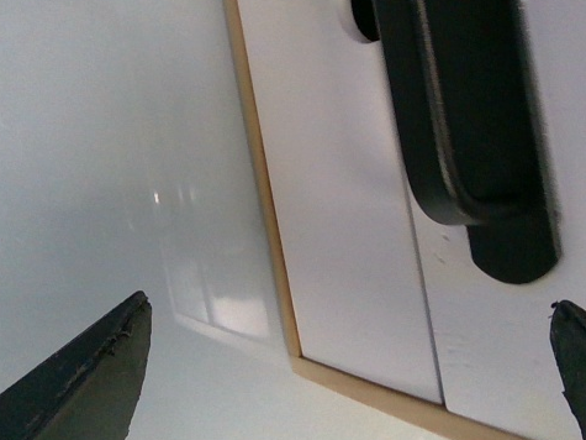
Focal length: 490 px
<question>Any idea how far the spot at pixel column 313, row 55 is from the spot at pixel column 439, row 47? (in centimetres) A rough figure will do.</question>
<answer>approximately 9 centimetres</answer>
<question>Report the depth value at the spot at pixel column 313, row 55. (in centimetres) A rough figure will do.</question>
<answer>approximately 21 centimetres</answer>
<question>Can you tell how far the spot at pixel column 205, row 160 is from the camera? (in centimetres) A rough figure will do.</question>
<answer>approximately 27 centimetres</answer>
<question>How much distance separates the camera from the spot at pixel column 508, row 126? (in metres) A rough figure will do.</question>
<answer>approximately 0.13 metres</answer>
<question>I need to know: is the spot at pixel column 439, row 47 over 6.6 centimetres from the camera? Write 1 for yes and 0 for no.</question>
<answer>1</answer>
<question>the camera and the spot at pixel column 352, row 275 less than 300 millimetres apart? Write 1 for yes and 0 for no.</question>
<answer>1</answer>
